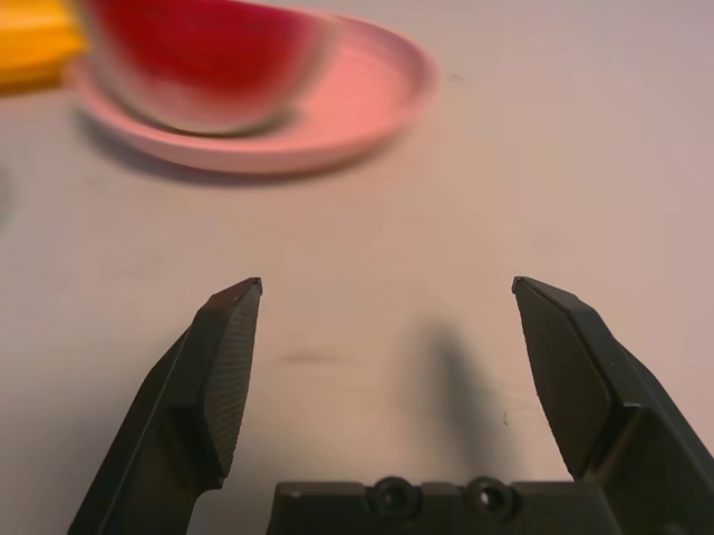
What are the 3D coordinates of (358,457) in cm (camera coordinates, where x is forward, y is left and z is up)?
(13.3, -0.2, -5.8)

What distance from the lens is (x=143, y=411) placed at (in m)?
0.078

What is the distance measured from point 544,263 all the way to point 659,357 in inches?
2.15

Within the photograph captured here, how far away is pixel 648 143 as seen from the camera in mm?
256

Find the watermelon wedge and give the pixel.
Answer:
(201, 56)

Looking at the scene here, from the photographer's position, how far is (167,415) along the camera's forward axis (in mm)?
77

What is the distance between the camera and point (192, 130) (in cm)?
22.0

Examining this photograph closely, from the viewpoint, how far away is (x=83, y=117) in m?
0.242

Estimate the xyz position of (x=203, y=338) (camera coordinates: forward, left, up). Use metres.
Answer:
(0.095, 0.032, -0.016)

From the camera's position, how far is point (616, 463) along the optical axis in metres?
0.081

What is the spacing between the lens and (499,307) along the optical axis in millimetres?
174

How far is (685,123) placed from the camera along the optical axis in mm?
272
